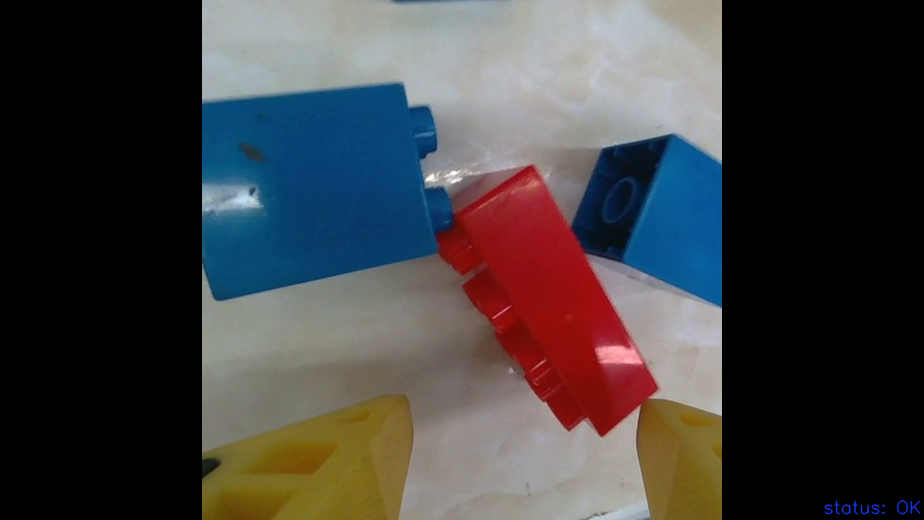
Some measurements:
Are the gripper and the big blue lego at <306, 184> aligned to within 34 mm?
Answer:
no
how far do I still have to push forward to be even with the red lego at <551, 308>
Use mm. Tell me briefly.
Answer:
Roughly 9 mm.
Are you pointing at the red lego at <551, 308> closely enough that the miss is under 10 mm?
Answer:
no
